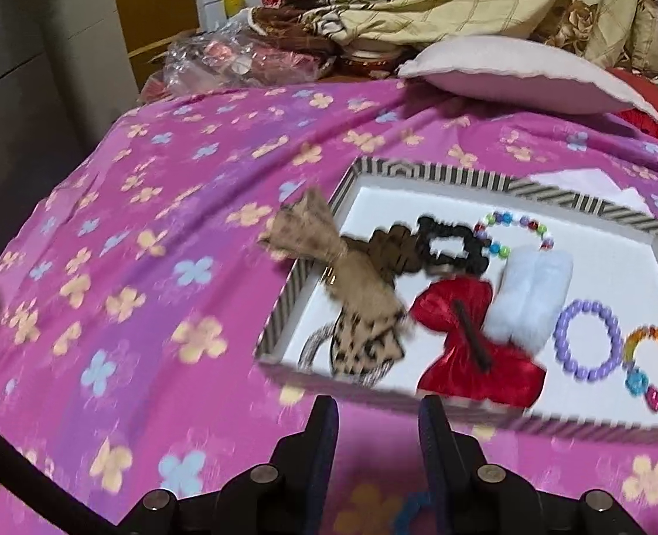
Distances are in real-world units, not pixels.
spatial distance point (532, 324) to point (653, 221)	22.4 cm
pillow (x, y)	(521, 73)
